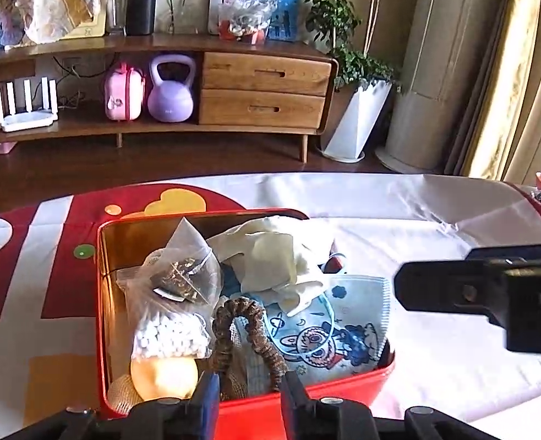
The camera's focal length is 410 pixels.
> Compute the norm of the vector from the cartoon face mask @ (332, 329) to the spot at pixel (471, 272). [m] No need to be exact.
About 0.13 metres, straight-line.
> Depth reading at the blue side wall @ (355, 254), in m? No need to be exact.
There isn't a blue side wall in this view.
